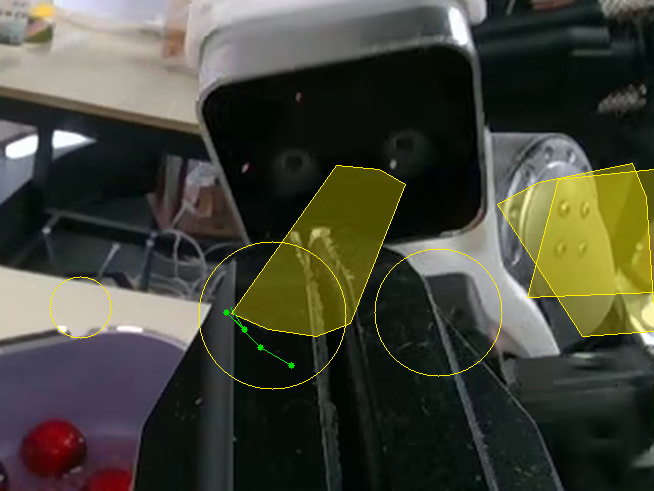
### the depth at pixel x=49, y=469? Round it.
Roughly 39 centimetres

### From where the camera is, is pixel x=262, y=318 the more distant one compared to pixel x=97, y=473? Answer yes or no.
No

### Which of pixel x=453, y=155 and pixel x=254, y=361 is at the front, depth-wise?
Pixel x=254, y=361

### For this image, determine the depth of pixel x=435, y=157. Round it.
Roughly 13 centimetres

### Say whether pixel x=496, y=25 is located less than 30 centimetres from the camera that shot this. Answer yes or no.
Yes

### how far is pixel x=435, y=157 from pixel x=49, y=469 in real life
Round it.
Roughly 32 centimetres

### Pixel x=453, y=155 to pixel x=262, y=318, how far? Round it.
Roughly 7 centimetres

